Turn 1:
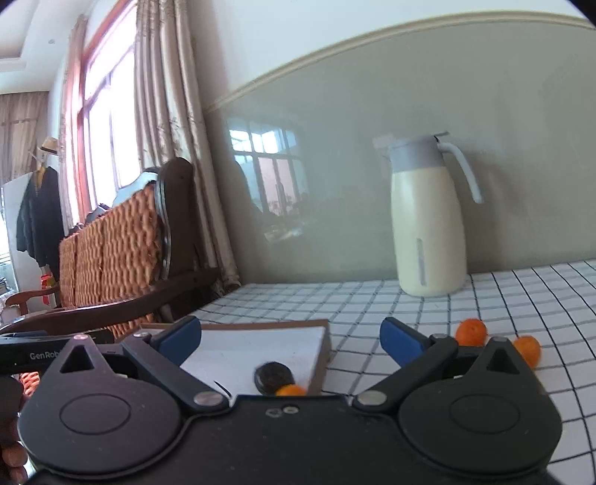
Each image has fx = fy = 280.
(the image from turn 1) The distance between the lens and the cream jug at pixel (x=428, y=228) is 16.0 in.
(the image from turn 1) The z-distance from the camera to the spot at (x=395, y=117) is 20.2 in.
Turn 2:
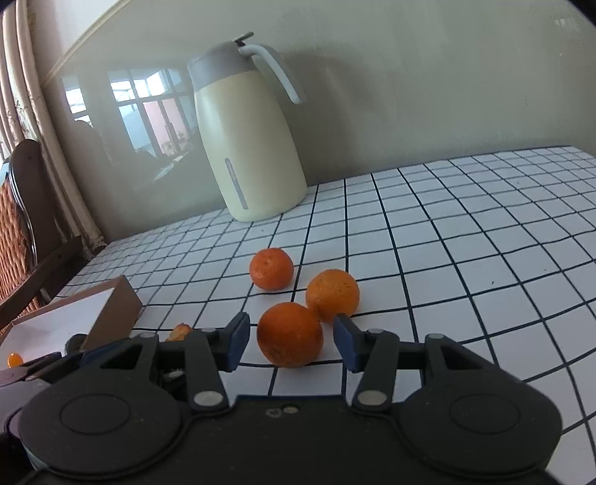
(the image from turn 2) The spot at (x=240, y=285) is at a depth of 11.0 in.
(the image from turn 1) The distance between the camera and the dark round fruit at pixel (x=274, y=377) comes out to 10.5 in.
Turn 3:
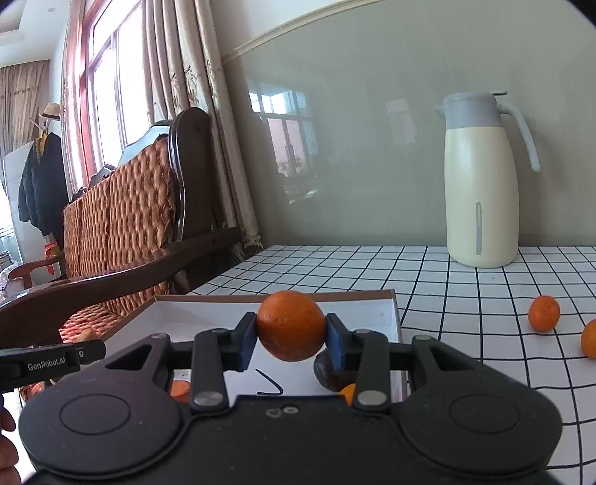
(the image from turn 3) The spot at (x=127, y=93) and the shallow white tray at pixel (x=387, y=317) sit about 61.1 in from each other.
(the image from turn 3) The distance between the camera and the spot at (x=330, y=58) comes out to 19.7 in.
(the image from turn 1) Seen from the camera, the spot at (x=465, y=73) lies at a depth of 15.8 in.
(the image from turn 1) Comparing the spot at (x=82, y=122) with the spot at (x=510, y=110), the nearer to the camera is the spot at (x=510, y=110).
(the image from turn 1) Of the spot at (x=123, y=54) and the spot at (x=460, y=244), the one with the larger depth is the spot at (x=123, y=54).
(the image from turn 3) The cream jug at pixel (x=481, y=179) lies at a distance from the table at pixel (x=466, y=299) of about 6.8 in.
